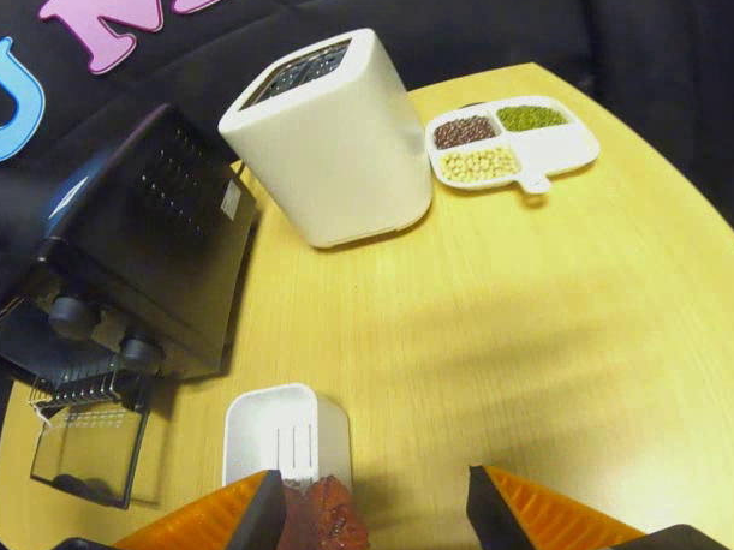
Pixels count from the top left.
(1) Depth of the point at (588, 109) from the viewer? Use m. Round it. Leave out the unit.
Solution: 0.35
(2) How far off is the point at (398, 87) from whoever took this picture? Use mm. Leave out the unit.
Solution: 310
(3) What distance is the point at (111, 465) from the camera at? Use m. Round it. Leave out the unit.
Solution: 0.29
